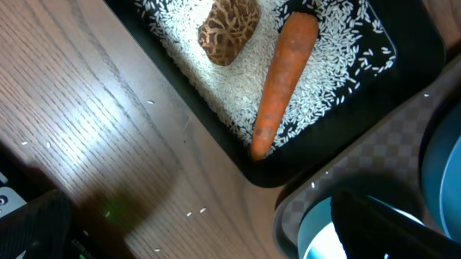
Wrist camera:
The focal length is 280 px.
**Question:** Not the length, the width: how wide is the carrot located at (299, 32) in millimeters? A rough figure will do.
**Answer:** 23

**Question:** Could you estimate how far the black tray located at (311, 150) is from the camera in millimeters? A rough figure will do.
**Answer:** 249

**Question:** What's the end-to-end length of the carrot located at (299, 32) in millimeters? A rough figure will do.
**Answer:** 132

